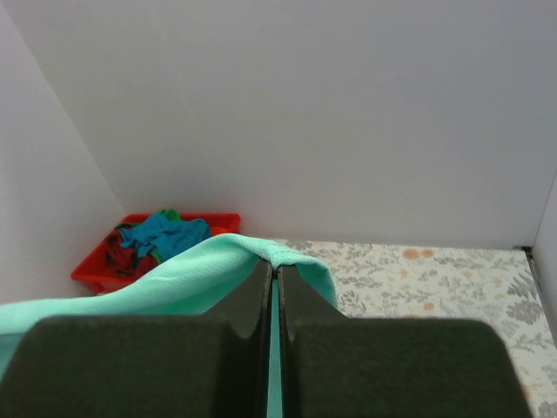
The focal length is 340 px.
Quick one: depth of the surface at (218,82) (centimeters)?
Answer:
Around 79.1 centimeters
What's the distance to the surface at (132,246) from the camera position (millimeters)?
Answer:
Around 985 millimeters
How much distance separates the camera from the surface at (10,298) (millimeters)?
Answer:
Around 825 millimeters
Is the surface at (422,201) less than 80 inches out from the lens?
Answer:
Yes
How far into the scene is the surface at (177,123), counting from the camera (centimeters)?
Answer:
Around 89.7 centimeters
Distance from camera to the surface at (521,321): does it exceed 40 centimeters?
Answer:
Yes
